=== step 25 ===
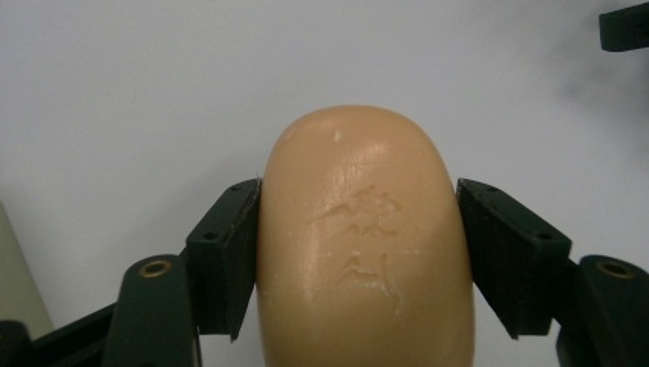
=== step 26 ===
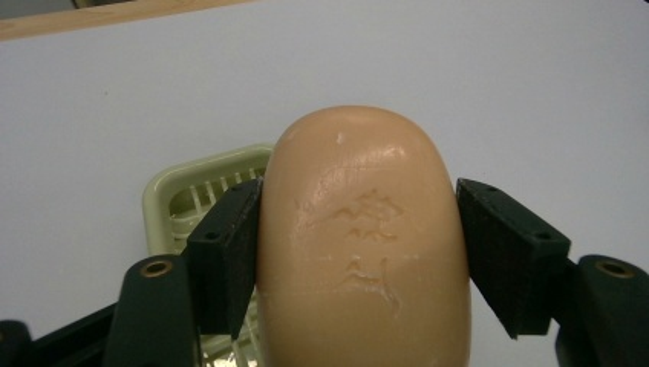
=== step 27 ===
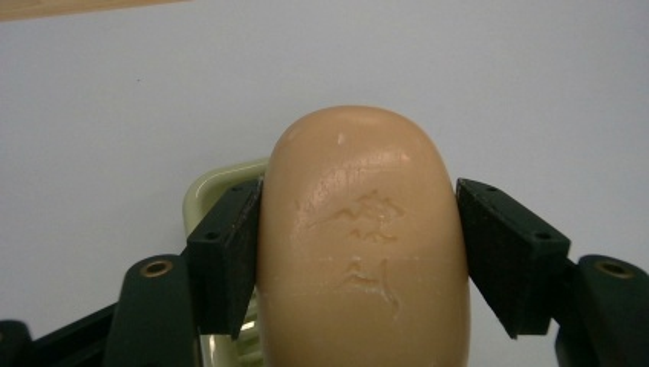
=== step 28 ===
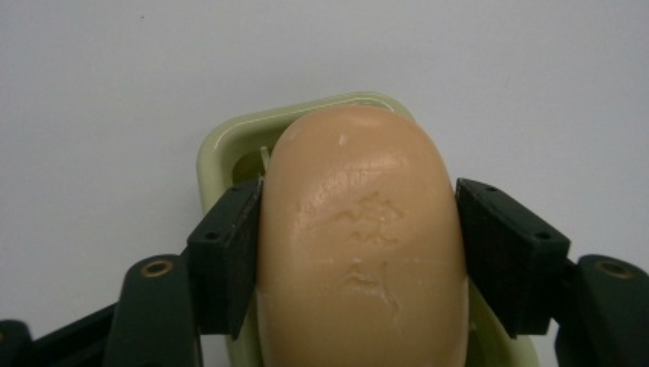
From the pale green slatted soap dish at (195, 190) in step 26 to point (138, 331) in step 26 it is 151 millimetres.
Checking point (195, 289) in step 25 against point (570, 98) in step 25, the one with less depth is point (195, 289) in step 25.
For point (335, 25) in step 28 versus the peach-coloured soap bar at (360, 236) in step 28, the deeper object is point (335, 25) in step 28.
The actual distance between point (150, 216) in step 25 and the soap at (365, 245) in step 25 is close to 136 millimetres.
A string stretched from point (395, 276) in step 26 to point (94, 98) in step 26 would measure 274 millimetres.
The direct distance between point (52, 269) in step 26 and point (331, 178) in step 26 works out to 188 millimetres.
